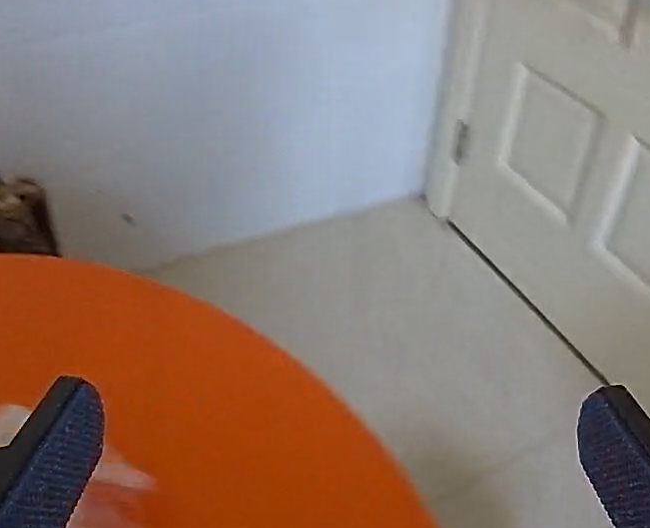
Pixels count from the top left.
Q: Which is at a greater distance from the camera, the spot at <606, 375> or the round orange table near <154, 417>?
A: Of the spot at <606, 375> and the round orange table near <154, 417>, the one sitting further away is the spot at <606, 375>.
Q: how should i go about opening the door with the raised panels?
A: check that the floor in its path is clear, then swing it gently on its hinges.
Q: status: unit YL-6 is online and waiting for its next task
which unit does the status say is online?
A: the unit that's online is YL-6.
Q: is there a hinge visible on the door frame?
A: yes, there's a metal hinge on the left side of the door.
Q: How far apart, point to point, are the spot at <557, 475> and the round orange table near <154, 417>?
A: The segment joining the spot at <557, 475> and the round orange table near <154, 417> has a length of 1.06 m.
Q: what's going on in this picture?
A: a gripper's two dark fingertips hover near a curved orange surface, with a pale floor, a plain wall and a white door beyond.
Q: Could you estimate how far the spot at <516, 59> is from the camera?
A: The range from the camera to the spot at <516, 59> is 1.42 m.
